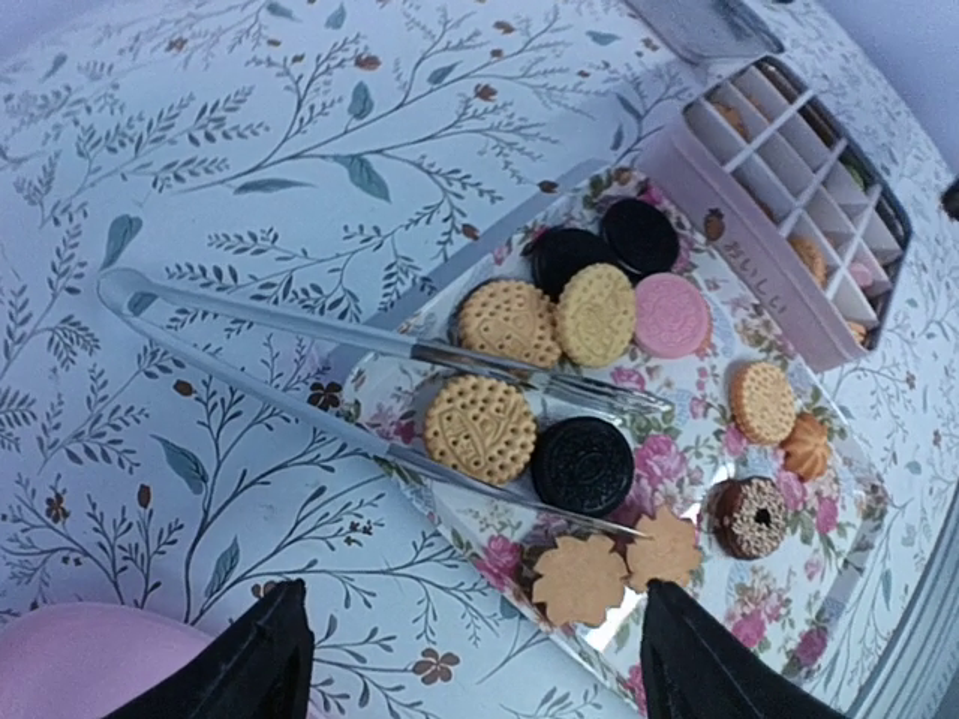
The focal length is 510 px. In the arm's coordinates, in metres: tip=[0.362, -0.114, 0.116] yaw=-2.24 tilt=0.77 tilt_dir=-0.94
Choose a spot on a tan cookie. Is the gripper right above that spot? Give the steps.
Tan cookie: at (481, 423)
Spot straight below the gripper: (409, 553)
Error right in the picture ≈ 0.028 m
Error up in the picture ≈ 0.055 m
Picture right, in the arm's axes = (cos(yaw), sin(yaw)) = (cos(-2.24), sin(-2.24)) = (-0.620, -0.784)
Picture up, in the arm's axes = (-sin(yaw), cos(yaw)) = (0.784, -0.620)
Move = error right · picture right + error up · picture up = 0.028 · (-0.620, -0.784) + 0.055 · (0.784, -0.620) = (0.026, -0.056) m
Goal = tip + move = (0.362, -0.114) + (0.026, -0.056) = (0.388, -0.170) m
Length of the move = √(0.026² + (-0.056)²) = 0.062 m
Lined up (within 0.02 m)? 0.062 ≥ 0.02, so no
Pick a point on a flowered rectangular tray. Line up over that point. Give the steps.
Flowered rectangular tray: at (781, 602)
Spot straight below the gripper: (409, 553)
Error right in the picture ≈ 0.207 m
Error up in the picture ≈ -0.048 m
Picture right, in the arm's axes = (cos(yaw), sin(yaw)) = (cos(-2.24), sin(-2.24)) = (-0.620, -0.784)
Picture up, in the arm's axes = (-sin(yaw), cos(yaw)) = (0.784, -0.620)
Move = error right · picture right + error up · picture up = 0.207 · (-0.620, -0.784) + (-0.048) · (0.784, -0.620) = (-0.166, -0.133) m
Goal = tip + move = (0.362, -0.114) + (-0.166, -0.133) = (0.196, -0.247) m
Length of the move = √((-0.166)² + (-0.133)²) = 0.213 m
Lined up before the move (within 0.02 m)? 0.213 ≥ 0.02, so no
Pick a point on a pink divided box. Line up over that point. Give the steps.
Pink divided box: at (797, 193)
Spot straight below the gripper: (409, 553)
Error right in the picture ≈ 0.235 m
Error up in the picture ≈ 0.198 m
Picture right, in the arm's axes = (cos(yaw), sin(yaw)) = (cos(-2.24), sin(-2.24)) = (-0.620, -0.784)
Picture up, in the arm's axes = (-sin(yaw), cos(yaw)) = (0.784, -0.620)
Move = error right · picture right + error up · picture up = 0.235 · (-0.620, -0.784) + 0.198 · (0.784, -0.620) = (0.010, -0.307) m
Goal = tip + move = (0.362, -0.114) + (0.010, -0.307) = (0.372, -0.421) m
Length of the move = √(0.010² + (-0.307)²) = 0.307 m
Lined up before the move (within 0.02 m)? 0.307 ≥ 0.02, so no
